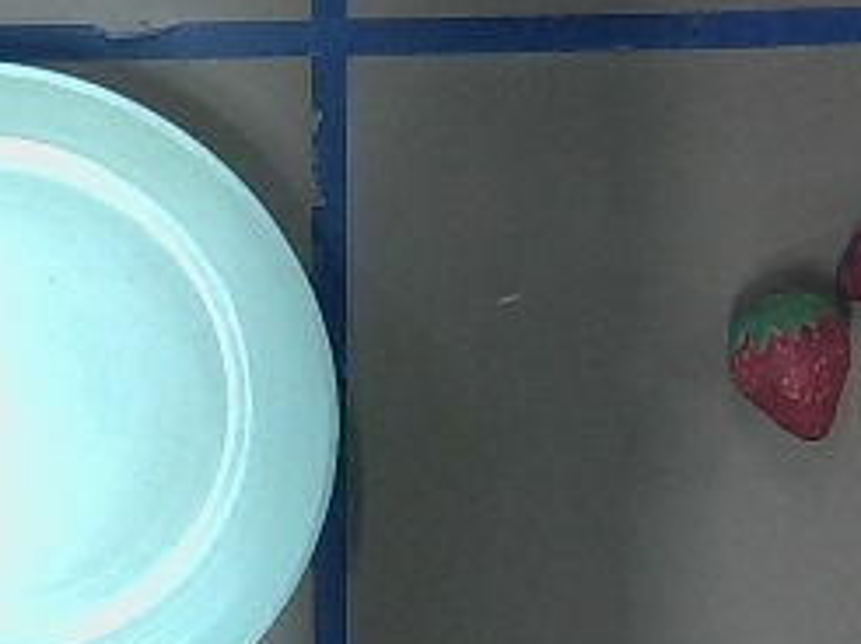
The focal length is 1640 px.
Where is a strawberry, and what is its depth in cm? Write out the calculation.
Position in the image: (789, 351)
Endpoints: (789, 295), (789, 432)
Apparent span = 432 - 295 = 137 px
Physical span ≈ 3.7 cm
Depth = focal length * physical span / apparent span = 1640 * 3.7 / 137 = 44.3 cm
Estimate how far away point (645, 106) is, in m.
0.451
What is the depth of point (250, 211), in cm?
43.6
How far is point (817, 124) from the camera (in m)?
0.452
